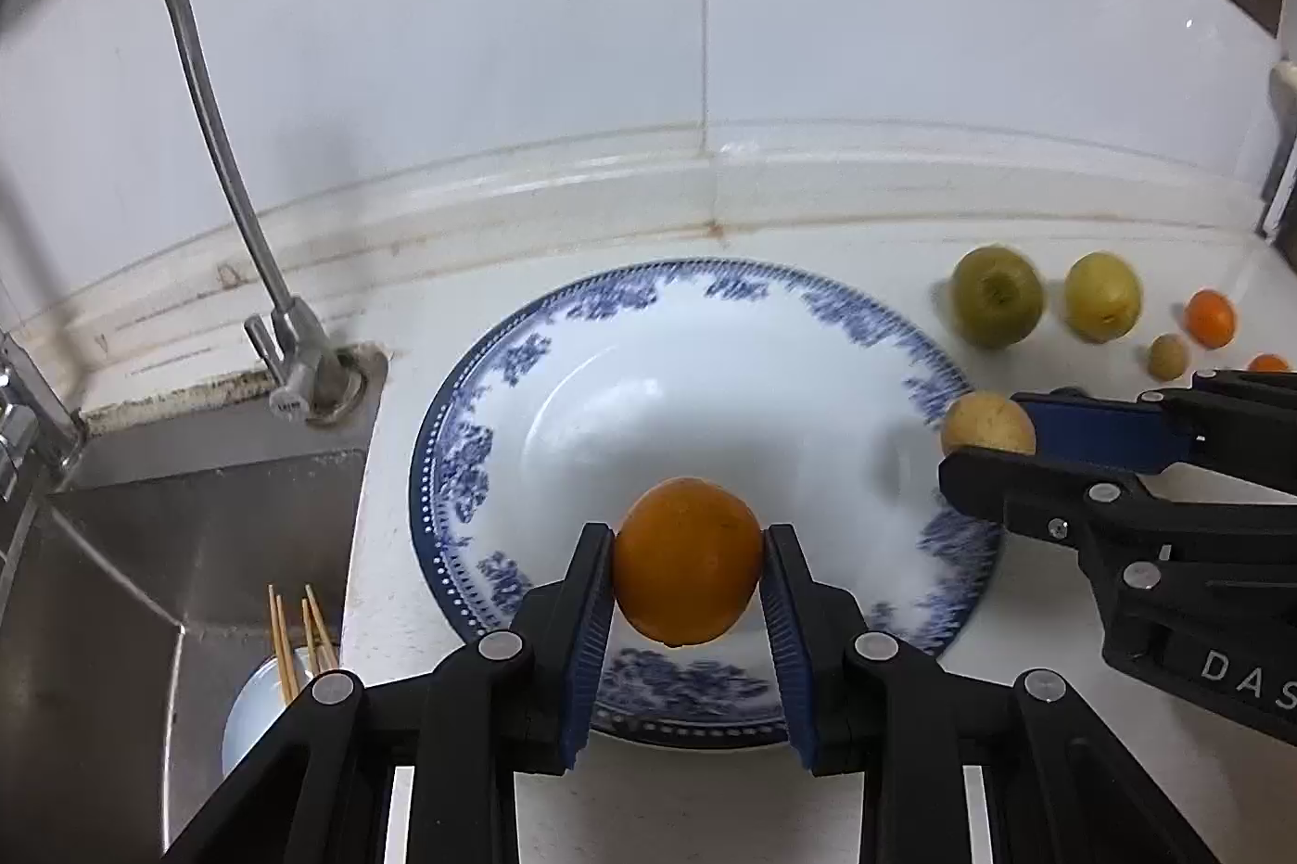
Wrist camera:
Input: does moving the orange located at 685,553 to the blue-and-white plate located at 773,382 mean bringing it closer to the camera or farther from the camera?
Output: Farther
Input: For the tan round fruit located at 979,420, the stationary target, which direction must the orange located at 685,553 be moved horizontally in the image?
Output: Right
Input: Does the orange located at 685,553 span more than 1 centimeter in width?
Output: Yes
Input: Look at the tan round fruit located at 979,420: is the blue-and-white plate located at 773,382 to its left or its right in the photo?
Output: Left
Input: The blue-and-white plate located at 773,382 is staying where it is; to get the tan round fruit located at 979,420 there, must it go farther from the camera or closer to it?
Output: Farther
Input: In the photo, compared with the orange located at 685,553, is the tan round fruit located at 979,420 down or up?
Output: Up
